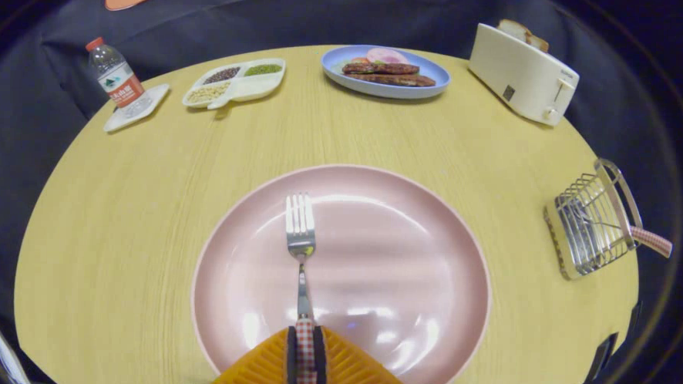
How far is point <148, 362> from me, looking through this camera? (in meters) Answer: ~0.111m
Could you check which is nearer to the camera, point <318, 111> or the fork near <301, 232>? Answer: the fork near <301, 232>
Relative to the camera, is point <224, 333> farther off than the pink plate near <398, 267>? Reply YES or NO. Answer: NO
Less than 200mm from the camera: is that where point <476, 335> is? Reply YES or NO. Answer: YES
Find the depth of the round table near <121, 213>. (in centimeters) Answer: ~20.4cm
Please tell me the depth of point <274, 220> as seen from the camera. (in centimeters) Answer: ~19.1cm
